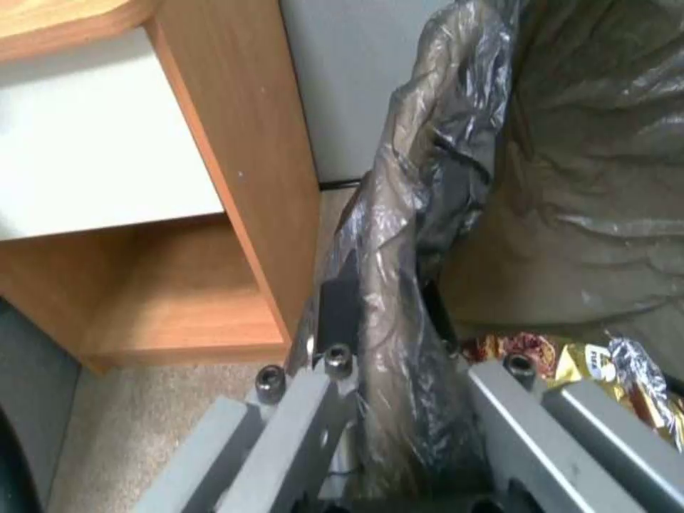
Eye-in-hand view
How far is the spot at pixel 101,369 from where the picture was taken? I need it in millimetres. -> 644 millimetres.
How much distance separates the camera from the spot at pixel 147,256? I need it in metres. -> 0.685 metres.
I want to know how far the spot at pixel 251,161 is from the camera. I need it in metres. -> 0.409 metres.
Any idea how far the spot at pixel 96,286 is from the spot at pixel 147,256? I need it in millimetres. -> 93 millimetres.
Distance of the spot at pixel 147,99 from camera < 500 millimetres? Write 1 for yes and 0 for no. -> 1
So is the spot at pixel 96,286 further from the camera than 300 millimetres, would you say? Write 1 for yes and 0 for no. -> 1
